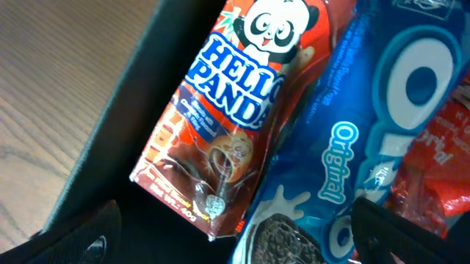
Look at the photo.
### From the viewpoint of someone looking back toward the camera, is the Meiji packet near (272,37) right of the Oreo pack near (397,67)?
yes

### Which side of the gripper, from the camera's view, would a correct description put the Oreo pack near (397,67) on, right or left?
right

